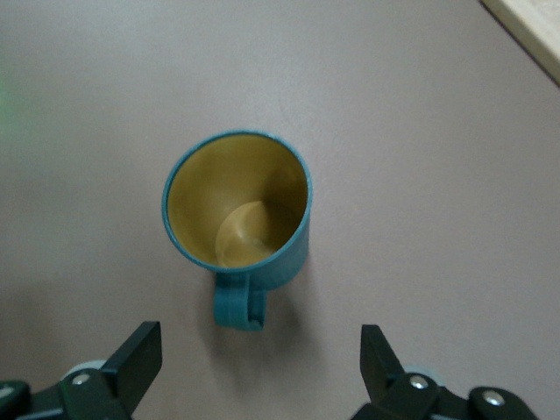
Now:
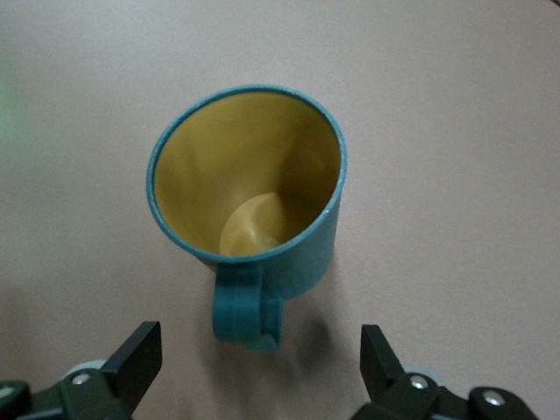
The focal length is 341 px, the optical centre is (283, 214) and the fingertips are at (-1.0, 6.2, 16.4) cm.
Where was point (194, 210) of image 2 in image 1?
[195, 222]
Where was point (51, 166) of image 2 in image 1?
[61, 169]
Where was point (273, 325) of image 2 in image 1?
[258, 310]
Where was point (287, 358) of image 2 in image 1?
[271, 337]
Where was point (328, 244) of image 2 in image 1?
[302, 250]
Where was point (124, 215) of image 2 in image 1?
[131, 217]
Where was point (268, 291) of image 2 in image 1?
[254, 286]
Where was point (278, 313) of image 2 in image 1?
[262, 301]
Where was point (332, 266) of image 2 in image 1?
[307, 263]
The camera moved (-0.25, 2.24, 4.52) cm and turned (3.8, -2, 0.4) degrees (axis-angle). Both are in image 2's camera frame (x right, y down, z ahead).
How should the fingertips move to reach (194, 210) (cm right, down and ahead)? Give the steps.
Same point in image 1: (195, 222)
Lens distortion: small
Without the rotation = (195, 222) rotated by (-3.8, 2, -0.4) degrees = (207, 245)
Shift in y = 245 - 210 = 35 px
Pixels from centre = 245 - 214 = 31 px
Depth = (focal length × move down - pixels from centre × move ahead) / shift = (341 × 2.24 - 31 × 4.52) / 35 = (763.84 - 140.12) / 35 = 623.72 / 35 = 17.8 cm
Right of the camera = (x - centre x) × depth / focal length = (194 - 283) × 17.8 / 341 = -4.6 cm
Down from the camera = (y - centre y) × depth / focal length = (210 - 214) × 17.8 / 341 = -0.2 cm
Offset = (right, down, depth) - fingertips = (-4.6, -0.2, 17.8) - (-1.0, 6.2, 16.4) = (-3.6, -6.4, 1.4) cm
Between the fingers? no
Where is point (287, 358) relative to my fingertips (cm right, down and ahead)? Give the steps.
Same point in image 1: (271, 337)
Lens distortion: small
Without the rotation = (271, 337) rotated by (-3.8, 2, -0.4) degrees = (284, 363)
Shift in y = 363 - 358 = 5 px, too small to triangulate
Estimated depth ≈ 19.0 cm
Right of the camera = (x - centre x) × depth / focal length = (287 - 283) × 19.0 / 341 = 0.2 cm
Down from the camera = (y - centre y) × depth / focal length = (358 - 214) × 19.0 / 341 = 8.0 cm
Offset = (right, down, depth) - fingertips = (0.2, 8.0, 19.0) - (-1.0, 6.2, 16.4) = (1.2, 1.8, 2.6) cm
Between the fingers? no
